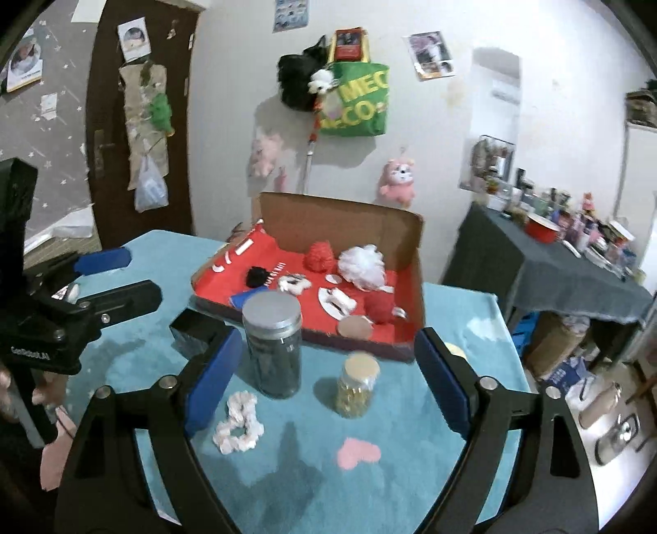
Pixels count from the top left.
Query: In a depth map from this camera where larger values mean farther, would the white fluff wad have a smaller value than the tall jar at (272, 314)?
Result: no
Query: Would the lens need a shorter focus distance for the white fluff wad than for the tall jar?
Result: no
